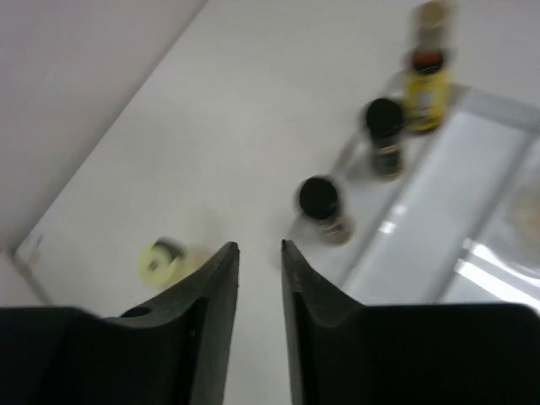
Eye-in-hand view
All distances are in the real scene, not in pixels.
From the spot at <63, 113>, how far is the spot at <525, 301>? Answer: 25.5 inches
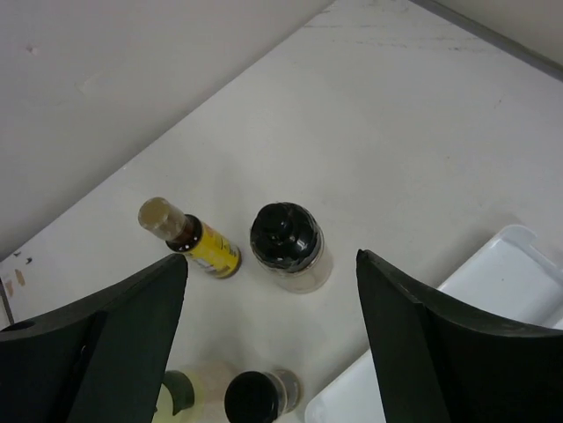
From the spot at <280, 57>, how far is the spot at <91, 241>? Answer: 14.6 inches
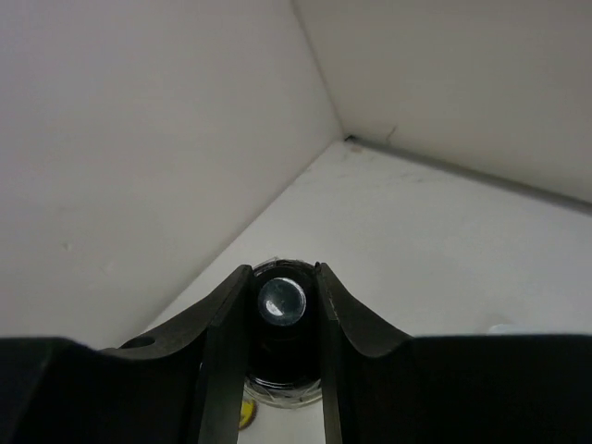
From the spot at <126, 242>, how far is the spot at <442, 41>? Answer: 18.9 inches
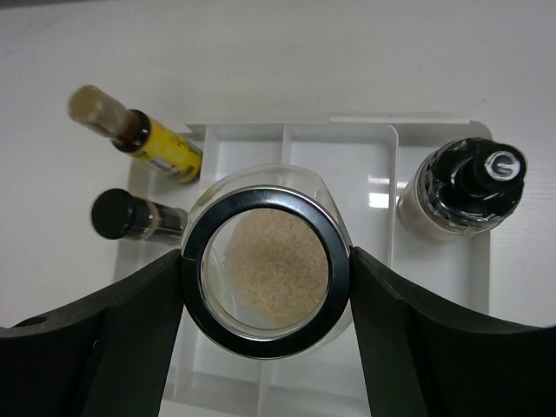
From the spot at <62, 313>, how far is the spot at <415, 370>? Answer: 3.3 inches
